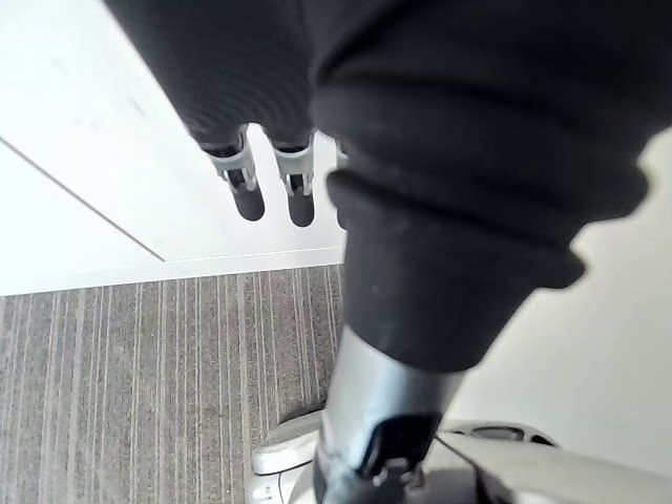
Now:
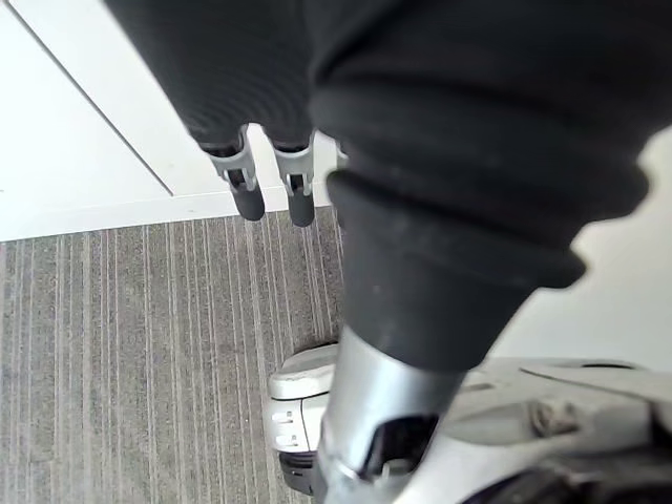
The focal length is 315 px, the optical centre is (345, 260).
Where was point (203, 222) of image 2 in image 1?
[196, 280]
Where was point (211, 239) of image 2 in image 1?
[203, 298]
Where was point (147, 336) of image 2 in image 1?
[134, 397]
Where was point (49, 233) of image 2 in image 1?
[46, 290]
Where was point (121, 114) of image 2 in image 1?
[108, 206]
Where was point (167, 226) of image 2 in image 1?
[161, 284]
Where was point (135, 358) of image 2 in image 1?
[121, 420]
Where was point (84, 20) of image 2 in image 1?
[64, 141]
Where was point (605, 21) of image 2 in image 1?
on the gripper
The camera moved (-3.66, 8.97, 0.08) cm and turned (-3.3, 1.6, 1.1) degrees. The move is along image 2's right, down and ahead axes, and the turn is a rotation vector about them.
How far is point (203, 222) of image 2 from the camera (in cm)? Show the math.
In image 1: (196, 280)
Lens distortion: small
Corrected for the turn = (196, 280) rotated by (3.3, -1.6, -1.1) degrees = (186, 265)
Disparity in y = 265 - 222 = 43 px
Pixels from centre = 265 - 260 = 5 px
Depth = (focal length × move down - pixels from centre × move ahead) / disparity = (315 × 8.97 - 5 × 0.08) / 43 = (2825.55 - 0.4) / 43 = 2825.15 / 43 = 65.7 cm
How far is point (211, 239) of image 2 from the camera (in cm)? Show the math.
In image 1: (203, 298)
Lens distortion: small
Corrected for the turn = (203, 298) rotated by (3.3, -1.6, -1.1) degrees = (194, 283)
Disparity in y = 283 - 239 = 44 px
Pixels from centre = 283 - 260 = 23 px
Depth = (focal length × move down - pixels from centre × move ahead) / disparity = (315 × 8.97 - 23 × 0.08) / 44 = (2825.55 - 1.84) / 44 = 2823.71 / 44 = 64.2 cm
